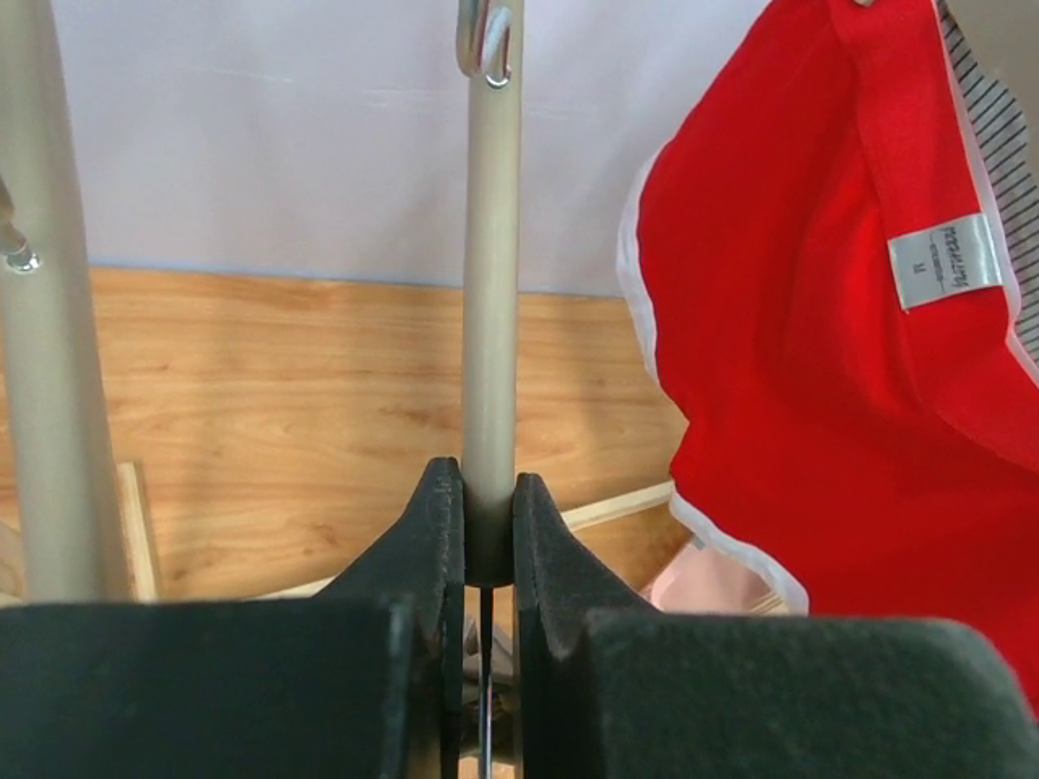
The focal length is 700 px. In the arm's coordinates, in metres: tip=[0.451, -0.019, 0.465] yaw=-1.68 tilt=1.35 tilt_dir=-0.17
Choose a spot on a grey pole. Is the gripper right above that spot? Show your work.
Grey pole: pixel (43, 309)
Where the gripper would land: (350, 675)
Offset right in the image ≈ -0.082 m
Offset up in the image ≈ 0.009 m
Image right, in the arm's axes = (cos(yaw), sin(yaw)) = (cos(-1.68), sin(-1.68)) = (-0.109, -0.994)
Image up, in the arm's axes = (-sin(yaw), cos(yaw)) = (0.994, -0.109)
Move = offset right · image right + offset up · image up = -0.082 · (-0.109, -0.994) + 0.009 · (0.994, -0.109) = (0.018, 0.081) m
New position = tip + move = (0.451, -0.019) + (0.018, 0.081) = (0.469, 0.062) m
Distance to move = √(0.018² + 0.081²) = 0.083 m
Lined up (within 0.02 m)? 0.083 ≥ 0.02, so no
